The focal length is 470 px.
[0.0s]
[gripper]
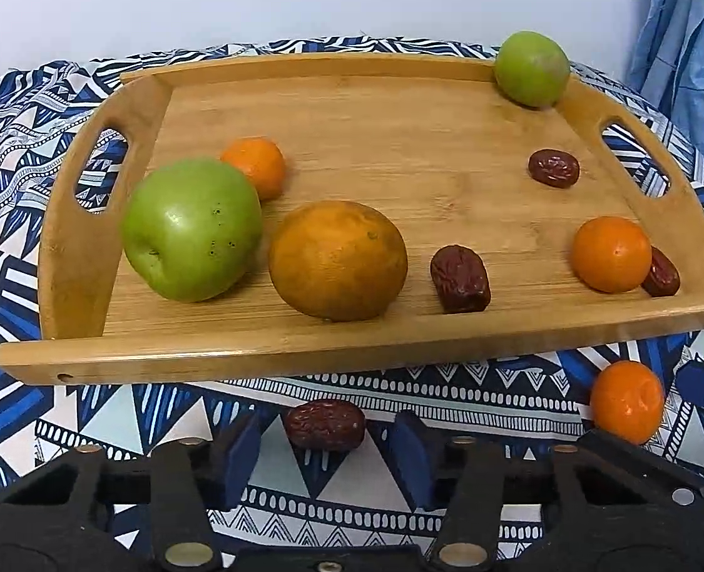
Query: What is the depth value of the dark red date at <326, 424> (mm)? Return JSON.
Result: {"value_mm": 157}
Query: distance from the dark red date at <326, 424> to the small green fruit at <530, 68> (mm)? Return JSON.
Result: {"value_mm": 282}
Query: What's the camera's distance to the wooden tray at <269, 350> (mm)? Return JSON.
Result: {"value_mm": 160}
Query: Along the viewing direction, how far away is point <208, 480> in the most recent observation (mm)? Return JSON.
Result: {"value_mm": 88}
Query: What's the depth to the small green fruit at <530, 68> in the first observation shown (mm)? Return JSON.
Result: {"value_mm": 293}
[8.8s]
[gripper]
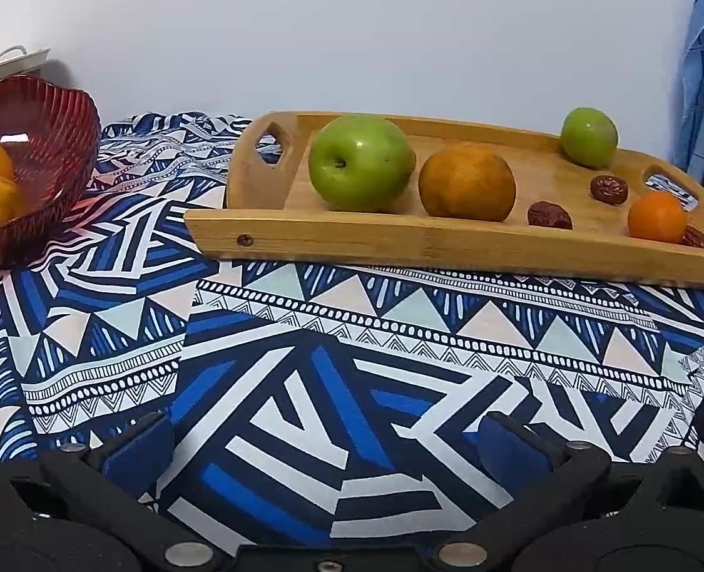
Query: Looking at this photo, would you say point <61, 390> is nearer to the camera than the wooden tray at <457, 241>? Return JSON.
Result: {"value": true}
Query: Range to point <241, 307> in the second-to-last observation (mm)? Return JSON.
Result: {"value_mm": 191}
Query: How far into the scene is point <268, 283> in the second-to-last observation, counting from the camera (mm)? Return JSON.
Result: {"value_mm": 199}
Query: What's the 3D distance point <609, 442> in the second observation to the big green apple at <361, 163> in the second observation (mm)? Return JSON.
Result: {"value_mm": 174}
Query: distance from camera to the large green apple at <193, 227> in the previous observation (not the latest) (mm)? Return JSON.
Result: {"value_mm": 157}
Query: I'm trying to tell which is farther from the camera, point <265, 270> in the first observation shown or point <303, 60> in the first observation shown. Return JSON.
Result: {"value": "point <303, 60> in the first observation shown"}
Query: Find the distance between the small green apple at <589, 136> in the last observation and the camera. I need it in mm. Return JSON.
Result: {"value_mm": 382}
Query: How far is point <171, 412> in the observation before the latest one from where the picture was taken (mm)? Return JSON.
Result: {"value_mm": 171}
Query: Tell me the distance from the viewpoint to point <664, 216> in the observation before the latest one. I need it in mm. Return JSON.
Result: {"value_mm": 238}
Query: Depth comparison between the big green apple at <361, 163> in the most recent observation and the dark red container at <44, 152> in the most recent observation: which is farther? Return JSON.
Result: {"value": "dark red container"}
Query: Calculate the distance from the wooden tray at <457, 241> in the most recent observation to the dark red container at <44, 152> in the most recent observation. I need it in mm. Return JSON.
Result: {"value_mm": 323}
